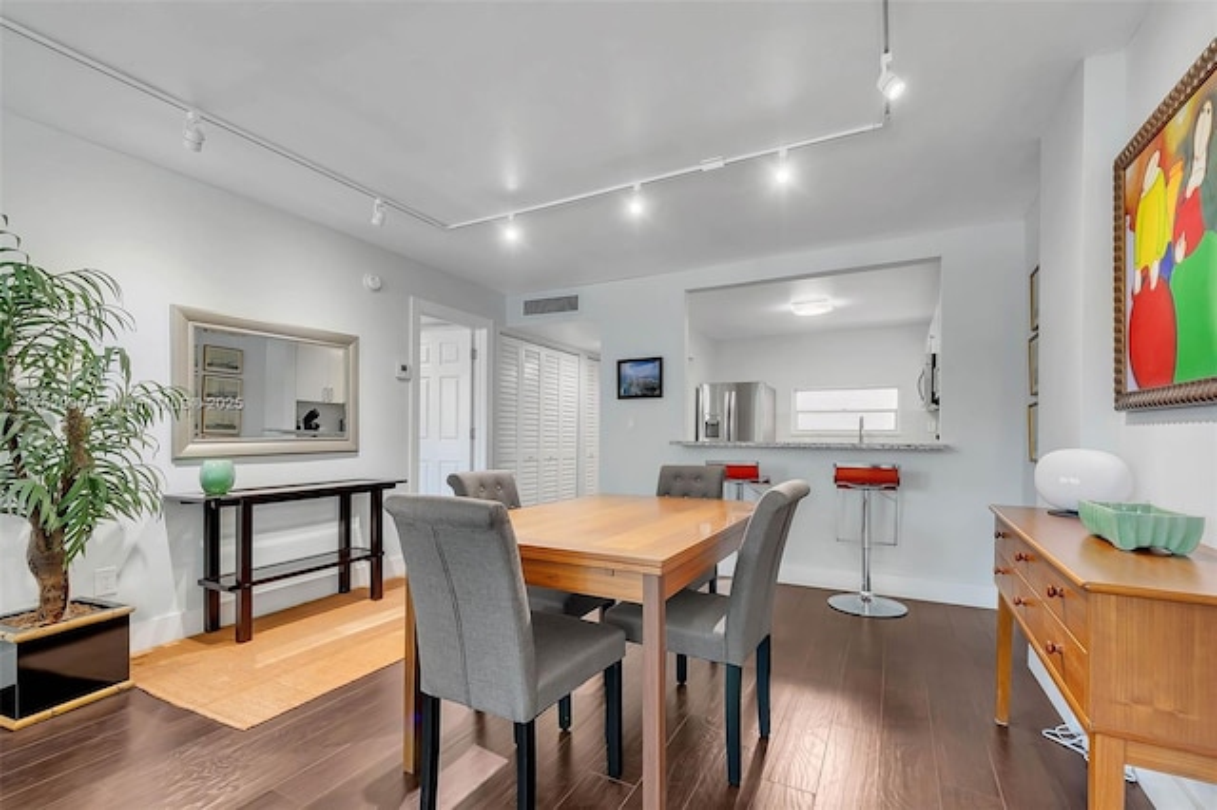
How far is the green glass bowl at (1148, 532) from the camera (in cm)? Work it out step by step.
Endpoints: (1078, 516), (1204, 529)
Actual size ≈ 29.4 cm
Apparent size = √((1204 - 1078)² + (529 - 516)²) = 127 px
Focal length ≈ 560 px
Distance from the camera = focal length · actual size / apparent size = 560 · 29.4 / 127 = 129.6 cm
